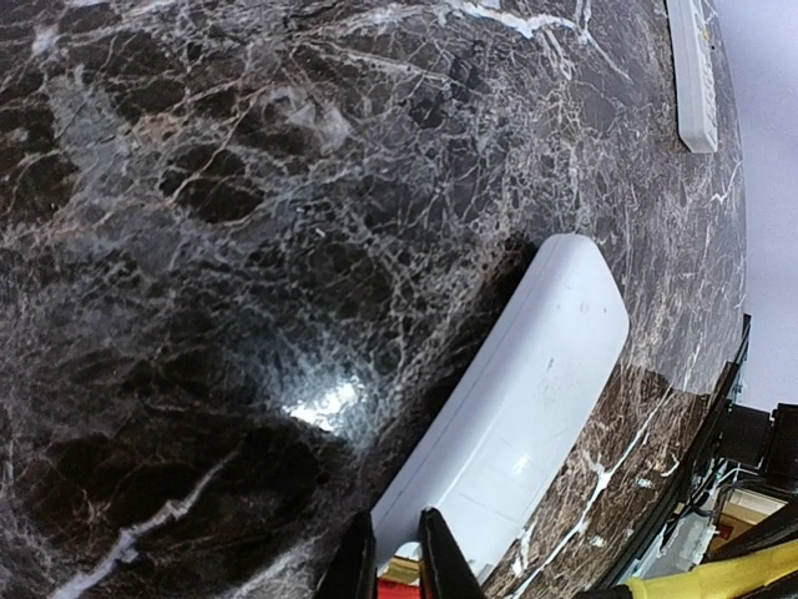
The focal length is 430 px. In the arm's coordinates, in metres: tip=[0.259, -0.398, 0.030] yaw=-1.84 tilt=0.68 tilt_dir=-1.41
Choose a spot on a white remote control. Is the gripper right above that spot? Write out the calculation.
White remote control: pixel (691, 81)
Going straight down, the gripper lands at: (394, 524)
Gap right in the image ≈ 0.230 m
Gap up in the image ≈ 0.168 m
Image right, in the arm's axes = (cos(yaw), sin(yaw)) = (cos(-1.84), sin(-1.84)) = (-0.266, -0.964)
Image up, in the arm's axes = (-sin(yaw), cos(yaw)) = (0.964, -0.266)
Move = gap right × image right + gap up × image up = 0.230 × (-0.266, -0.964) + 0.168 × (0.964, -0.266) = (0.101, -0.266) m
New position = tip + move = (0.259, -0.398) + (0.101, -0.266) = (0.360, -0.664) m
Distance to move = √(0.101² + (-0.266)²) = 0.285 m
Lined up (within 0.02 m)? 0.285 ≥ 0.02, so no
